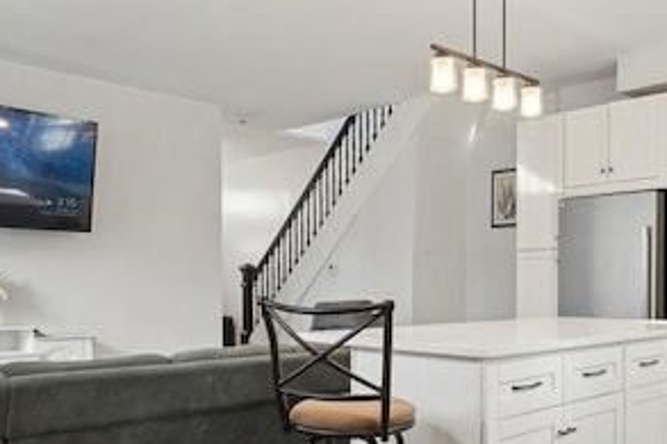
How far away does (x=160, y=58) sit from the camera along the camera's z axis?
17.8ft

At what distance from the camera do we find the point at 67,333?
5.72m

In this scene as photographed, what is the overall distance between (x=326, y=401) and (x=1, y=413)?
1.10m

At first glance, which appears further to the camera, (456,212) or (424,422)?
(456,212)

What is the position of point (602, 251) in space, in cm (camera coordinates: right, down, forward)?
(190, 20, 464)

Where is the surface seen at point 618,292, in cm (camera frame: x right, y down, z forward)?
(196, 48, 447)

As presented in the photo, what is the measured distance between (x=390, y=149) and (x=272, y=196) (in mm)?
3620

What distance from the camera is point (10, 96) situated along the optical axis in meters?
5.72

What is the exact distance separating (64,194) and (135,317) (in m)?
1.15

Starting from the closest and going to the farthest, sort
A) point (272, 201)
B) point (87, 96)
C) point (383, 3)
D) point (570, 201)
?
point (383, 3)
point (570, 201)
point (87, 96)
point (272, 201)

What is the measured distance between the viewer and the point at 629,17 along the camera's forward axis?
419 centimetres

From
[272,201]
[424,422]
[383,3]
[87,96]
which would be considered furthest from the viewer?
[272,201]

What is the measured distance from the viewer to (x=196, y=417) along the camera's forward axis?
2.78m

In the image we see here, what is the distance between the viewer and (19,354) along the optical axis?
5.27m

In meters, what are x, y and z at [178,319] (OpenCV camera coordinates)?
(-1.32, 0.89, 6.35)

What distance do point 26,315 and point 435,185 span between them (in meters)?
3.45

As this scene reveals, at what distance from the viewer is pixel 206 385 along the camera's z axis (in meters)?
2.77

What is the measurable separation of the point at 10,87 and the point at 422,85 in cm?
309

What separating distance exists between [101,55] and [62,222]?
4.14 ft

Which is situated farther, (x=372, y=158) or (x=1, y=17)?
(x=372, y=158)

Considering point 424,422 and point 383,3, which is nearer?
point 424,422

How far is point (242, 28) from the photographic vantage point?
4728 millimetres

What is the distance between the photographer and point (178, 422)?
108 inches
